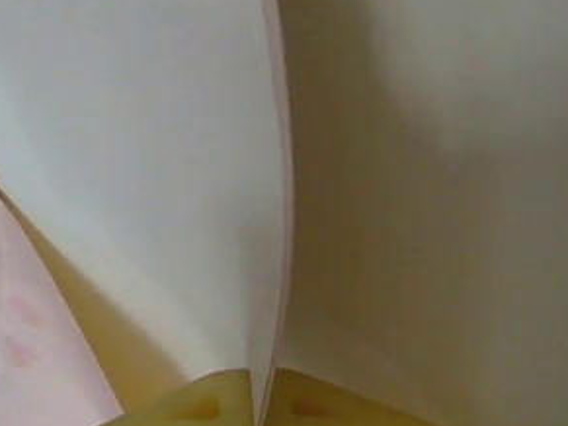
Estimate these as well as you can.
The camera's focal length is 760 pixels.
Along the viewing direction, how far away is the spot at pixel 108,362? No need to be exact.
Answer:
13 centimeters
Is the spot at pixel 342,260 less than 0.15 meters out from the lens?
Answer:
Yes
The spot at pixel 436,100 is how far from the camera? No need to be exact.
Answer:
8 centimeters
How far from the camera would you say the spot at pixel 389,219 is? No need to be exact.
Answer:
9 centimeters
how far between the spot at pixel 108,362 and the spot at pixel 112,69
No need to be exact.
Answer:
6 centimeters
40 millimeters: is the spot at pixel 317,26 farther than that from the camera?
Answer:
Yes
